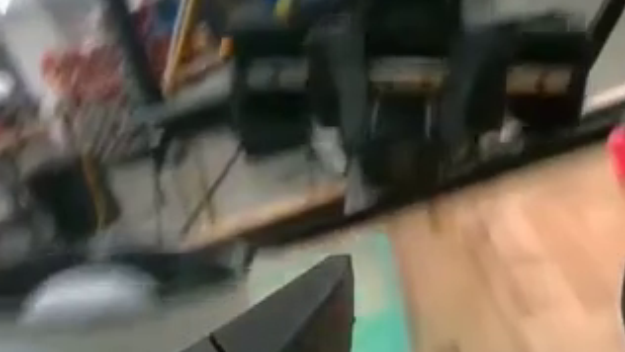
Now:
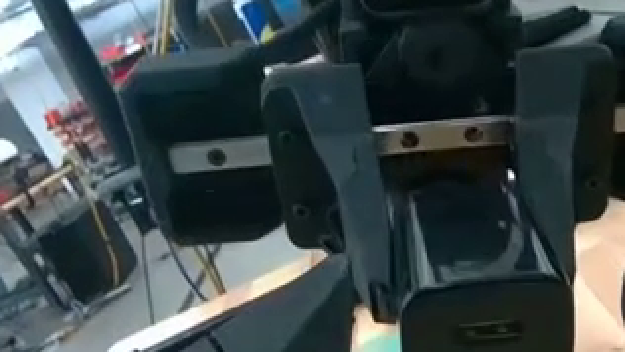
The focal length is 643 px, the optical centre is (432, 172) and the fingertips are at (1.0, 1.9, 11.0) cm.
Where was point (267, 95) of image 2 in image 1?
[310, 39]
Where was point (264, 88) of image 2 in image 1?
[308, 34]
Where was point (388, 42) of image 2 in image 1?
[383, 17]
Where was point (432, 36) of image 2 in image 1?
[407, 17]
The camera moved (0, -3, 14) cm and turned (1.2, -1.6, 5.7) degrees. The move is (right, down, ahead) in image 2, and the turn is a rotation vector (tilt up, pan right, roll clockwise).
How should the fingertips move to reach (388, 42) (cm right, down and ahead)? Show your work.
In image 1: (383, 17)
Lens distortion: small
Corrected for the turn = (383, 17) rotated by (-1.2, 1.6, -5.7) degrees = (387, 36)
Parallax in y = 36 − 42 = -6 px, too small to triangulate
Estimated depth ≈ 20.5 cm
Right of the camera = (x − centre x) × depth / focal length = (388 − 432) × 20.5 / 643 = -1.4 cm
Down from the camera = (y − centre y) × depth / focal length = (42 − 172) × 20.5 / 643 = -4.1 cm
Offset = (right, down, depth) − fingertips = (-1.4, -4.1, 20.5) − (1.0, 1.9, 11.0) = (-2.4, -6.0, 9.5) cm
Would closing now pinch that exact spot? no
